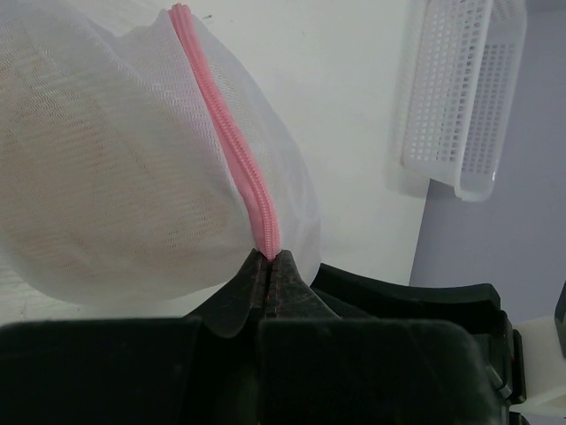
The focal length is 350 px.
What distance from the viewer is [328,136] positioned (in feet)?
1.36

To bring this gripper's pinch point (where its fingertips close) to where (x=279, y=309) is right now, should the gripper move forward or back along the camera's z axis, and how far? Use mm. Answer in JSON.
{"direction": "back", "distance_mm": 67}

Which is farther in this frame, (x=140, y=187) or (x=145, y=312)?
(x=145, y=312)

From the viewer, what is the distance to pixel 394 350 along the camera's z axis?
3.2cm

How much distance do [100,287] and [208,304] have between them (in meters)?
0.18

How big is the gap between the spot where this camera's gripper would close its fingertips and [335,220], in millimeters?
319

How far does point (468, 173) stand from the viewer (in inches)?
26.79

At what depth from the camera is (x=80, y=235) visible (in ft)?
0.70

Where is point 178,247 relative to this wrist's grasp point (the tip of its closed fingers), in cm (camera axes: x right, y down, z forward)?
(-6.4, 0.3, 7.5)

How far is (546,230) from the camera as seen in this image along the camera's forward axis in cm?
61.9

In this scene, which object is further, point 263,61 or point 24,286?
point 263,61

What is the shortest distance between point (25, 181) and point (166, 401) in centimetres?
21.8

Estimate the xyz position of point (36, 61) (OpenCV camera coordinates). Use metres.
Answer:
(-0.136, -0.085, 0.187)

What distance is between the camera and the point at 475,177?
2.209 feet

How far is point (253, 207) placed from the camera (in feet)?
0.46

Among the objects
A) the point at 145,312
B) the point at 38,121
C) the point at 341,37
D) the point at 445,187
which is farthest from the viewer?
the point at 445,187

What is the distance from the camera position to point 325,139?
1.346 ft

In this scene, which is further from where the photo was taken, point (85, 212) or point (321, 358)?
point (85, 212)

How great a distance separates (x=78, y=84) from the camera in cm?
19.5

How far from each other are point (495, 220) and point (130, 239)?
0.68m

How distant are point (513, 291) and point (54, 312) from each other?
0.72 m

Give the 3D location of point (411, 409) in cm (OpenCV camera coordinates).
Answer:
(1.1, 1.6, 2.9)

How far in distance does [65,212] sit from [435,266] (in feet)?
2.31

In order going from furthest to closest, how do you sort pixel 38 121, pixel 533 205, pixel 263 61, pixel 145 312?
1. pixel 533 205
2. pixel 263 61
3. pixel 145 312
4. pixel 38 121

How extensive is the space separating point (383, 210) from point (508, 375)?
0.42m

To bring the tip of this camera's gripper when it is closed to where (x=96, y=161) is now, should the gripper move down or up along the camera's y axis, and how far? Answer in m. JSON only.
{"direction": "up", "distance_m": 0.050}

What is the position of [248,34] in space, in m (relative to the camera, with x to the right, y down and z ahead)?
(-0.032, -0.159, 0.298)
